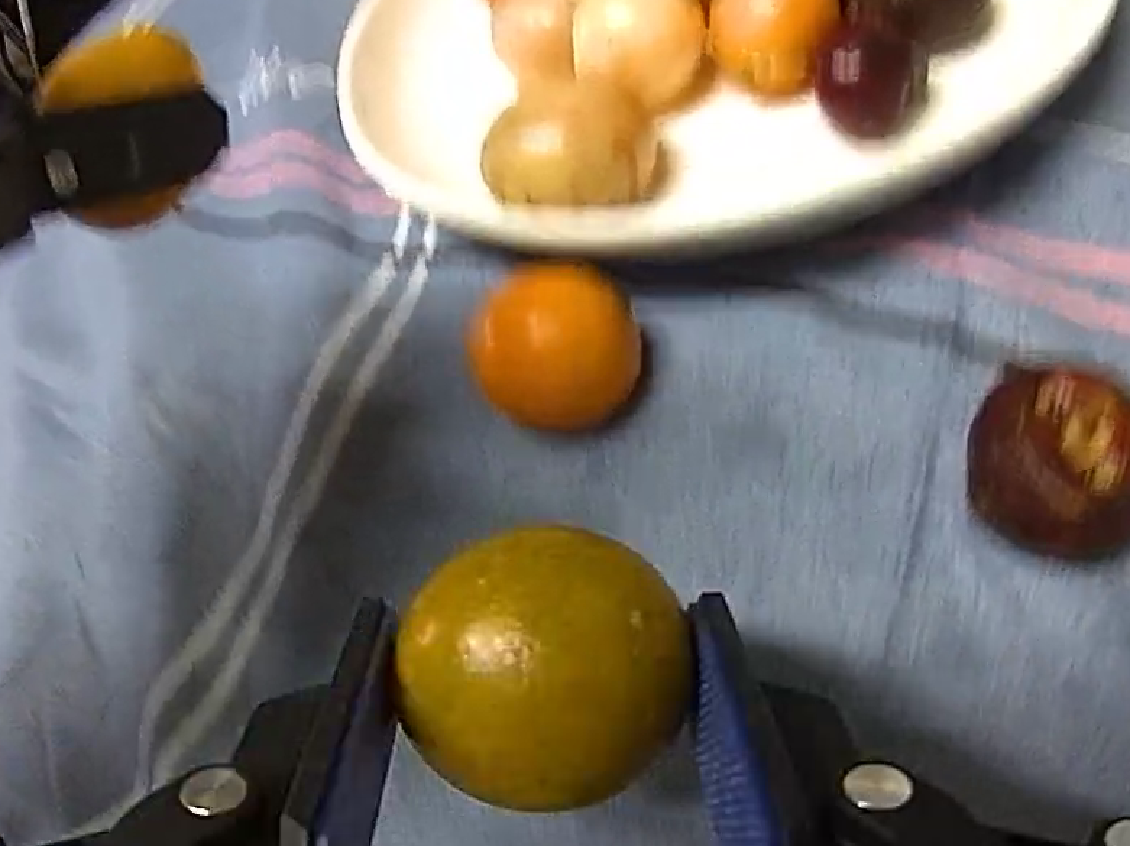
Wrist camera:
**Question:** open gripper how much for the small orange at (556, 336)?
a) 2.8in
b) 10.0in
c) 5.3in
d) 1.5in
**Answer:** d

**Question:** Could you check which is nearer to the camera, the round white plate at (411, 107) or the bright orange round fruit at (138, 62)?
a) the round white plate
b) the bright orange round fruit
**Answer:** b

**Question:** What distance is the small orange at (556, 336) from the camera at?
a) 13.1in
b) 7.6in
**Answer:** b

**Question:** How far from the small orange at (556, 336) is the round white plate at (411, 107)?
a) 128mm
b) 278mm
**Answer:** a

